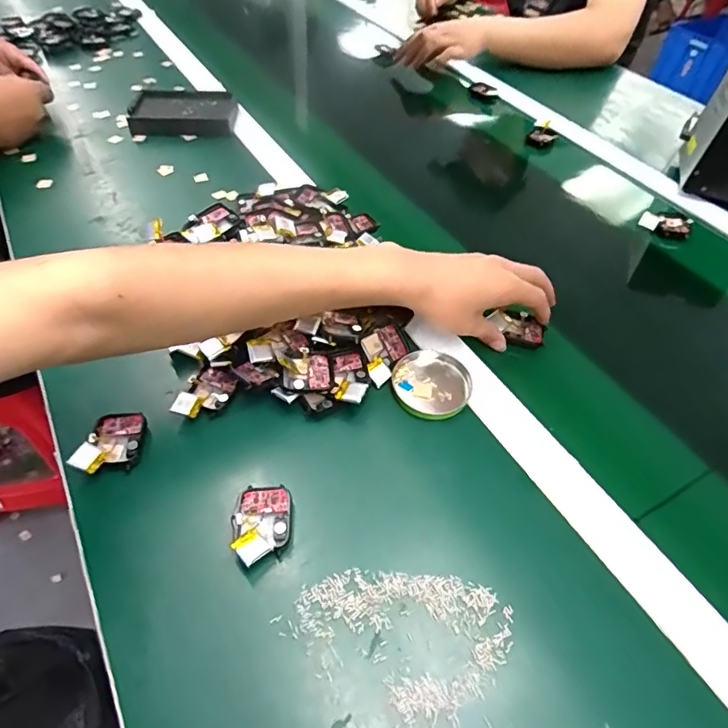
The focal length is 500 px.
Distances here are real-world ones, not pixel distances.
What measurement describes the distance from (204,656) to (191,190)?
0.512 metres

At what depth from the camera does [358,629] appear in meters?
0.303

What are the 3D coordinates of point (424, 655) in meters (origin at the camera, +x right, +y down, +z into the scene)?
(0.036, 0.173, 0.296)

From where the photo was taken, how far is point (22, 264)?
281 millimetres

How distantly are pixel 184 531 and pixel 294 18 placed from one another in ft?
4.515

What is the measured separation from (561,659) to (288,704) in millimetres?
161

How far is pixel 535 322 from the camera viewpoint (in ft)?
1.567

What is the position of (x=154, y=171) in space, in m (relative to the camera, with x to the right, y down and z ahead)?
(-0.261, -0.241, 0.621)

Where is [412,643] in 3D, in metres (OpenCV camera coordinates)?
(0.029, 0.169, 0.300)

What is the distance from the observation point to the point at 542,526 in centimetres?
34.1

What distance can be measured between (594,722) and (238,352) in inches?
13.21

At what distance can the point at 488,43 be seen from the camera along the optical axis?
843mm

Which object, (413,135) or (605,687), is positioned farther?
(413,135)

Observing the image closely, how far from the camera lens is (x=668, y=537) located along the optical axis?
362 mm

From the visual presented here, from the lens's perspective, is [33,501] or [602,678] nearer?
[602,678]

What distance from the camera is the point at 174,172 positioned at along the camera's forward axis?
24.36 inches

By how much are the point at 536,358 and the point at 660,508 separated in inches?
6.19

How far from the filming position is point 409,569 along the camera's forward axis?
0.328 m

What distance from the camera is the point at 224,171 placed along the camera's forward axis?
0.611 metres

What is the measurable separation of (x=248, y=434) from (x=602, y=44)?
0.976 meters

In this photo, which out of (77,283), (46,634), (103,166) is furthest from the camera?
(103,166)

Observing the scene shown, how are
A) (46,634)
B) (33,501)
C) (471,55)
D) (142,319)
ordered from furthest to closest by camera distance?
(33,501)
(471,55)
(46,634)
(142,319)

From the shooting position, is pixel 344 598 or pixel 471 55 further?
pixel 471 55
